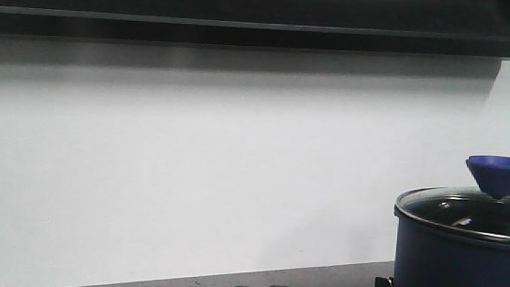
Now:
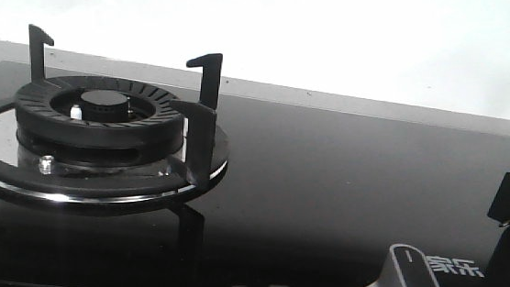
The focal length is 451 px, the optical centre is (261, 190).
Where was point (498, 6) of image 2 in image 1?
[335, 181]
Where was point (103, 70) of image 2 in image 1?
out of view
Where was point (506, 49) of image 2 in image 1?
[353, 210]
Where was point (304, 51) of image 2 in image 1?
[185, 246]
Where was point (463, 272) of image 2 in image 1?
out of view
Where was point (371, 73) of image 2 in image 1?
[249, 251]
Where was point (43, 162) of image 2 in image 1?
out of view
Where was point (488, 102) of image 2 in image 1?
[352, 253]
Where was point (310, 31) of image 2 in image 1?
[187, 229]
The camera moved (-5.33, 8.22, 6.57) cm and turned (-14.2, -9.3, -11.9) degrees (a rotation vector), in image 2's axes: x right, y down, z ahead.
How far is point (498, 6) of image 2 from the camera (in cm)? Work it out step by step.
Same point in image 1: (335, 181)
Lens distortion: small
With the camera's turn undone = (335, 181) rotated by (14.2, 9.3, 11.9) degrees = (429, 89)
Disparity in y = 89 - 6 = 83 px
Pixels from centre = 89 - 190 = -101 px
Depth = (focal length · move down - pixels from centre · move ahead) / disparity = (451 · 8.22 - (-101) · 6.57) / 83 = (3707.22 - (-663.57)) / 83 = 4370.79 / 83 = 52.7 cm
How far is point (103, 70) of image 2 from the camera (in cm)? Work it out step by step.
Same point in image 1: out of view, so can't triangulate
Depth ≈ 51.1 cm
